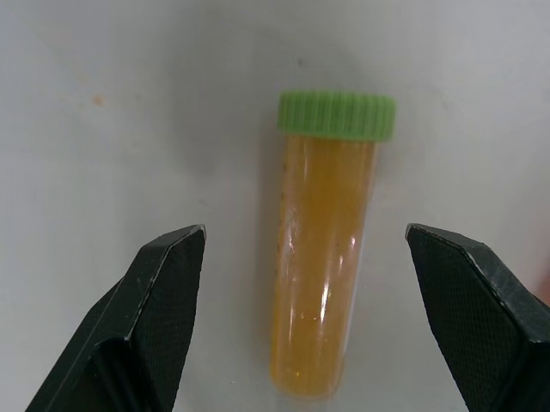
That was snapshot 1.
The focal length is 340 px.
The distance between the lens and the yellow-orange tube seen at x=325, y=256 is 11.1 cm.
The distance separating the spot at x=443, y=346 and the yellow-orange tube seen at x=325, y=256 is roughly 4.2 cm.
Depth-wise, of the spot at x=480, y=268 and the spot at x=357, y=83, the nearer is the spot at x=480, y=268.
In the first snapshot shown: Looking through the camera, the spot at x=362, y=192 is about 10.8 cm away.
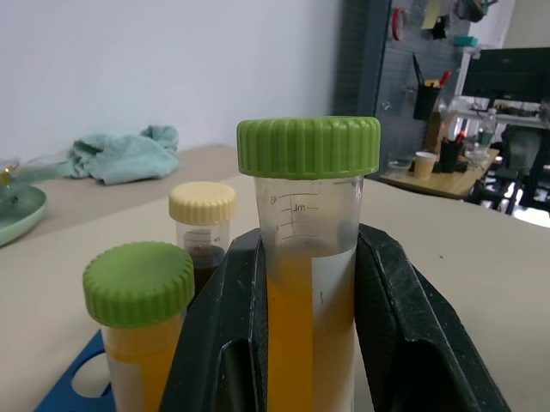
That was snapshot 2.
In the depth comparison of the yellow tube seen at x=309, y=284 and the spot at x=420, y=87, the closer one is the yellow tube seen at x=309, y=284.
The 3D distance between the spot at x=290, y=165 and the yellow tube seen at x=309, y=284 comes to 2.9 cm.
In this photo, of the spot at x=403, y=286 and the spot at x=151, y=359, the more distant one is the spot at x=151, y=359.
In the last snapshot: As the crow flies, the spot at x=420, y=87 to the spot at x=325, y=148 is 132.6 cm.
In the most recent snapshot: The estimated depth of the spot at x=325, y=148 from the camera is 6.9 cm.
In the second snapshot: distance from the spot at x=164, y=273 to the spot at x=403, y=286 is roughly 7.3 cm
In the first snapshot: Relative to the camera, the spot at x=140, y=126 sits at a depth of 12.1 cm.
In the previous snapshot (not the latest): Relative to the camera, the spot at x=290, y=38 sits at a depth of 11.0 cm.
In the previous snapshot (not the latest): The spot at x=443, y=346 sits 8.1 cm from the camera.
